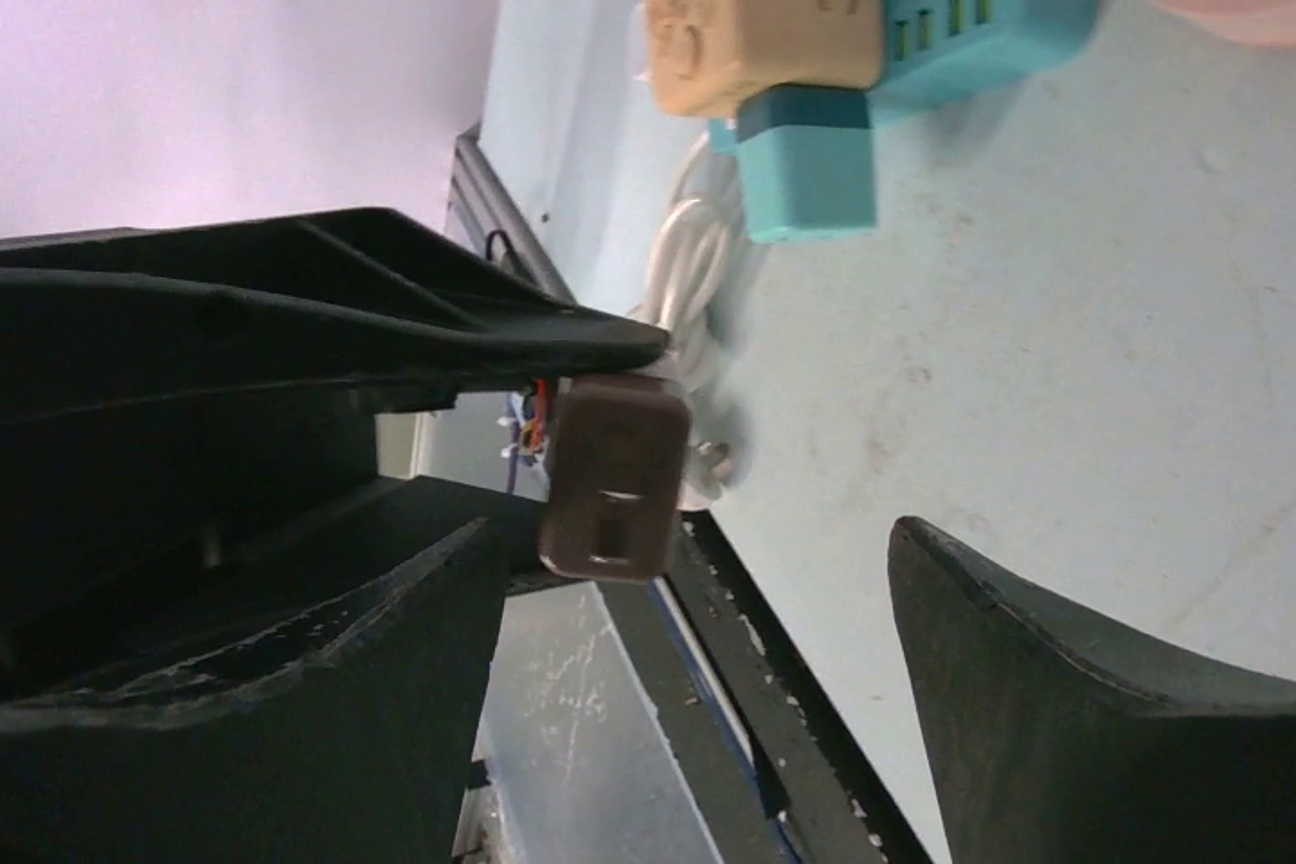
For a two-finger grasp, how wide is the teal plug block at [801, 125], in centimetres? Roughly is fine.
4
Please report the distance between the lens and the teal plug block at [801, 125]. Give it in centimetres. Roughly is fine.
24
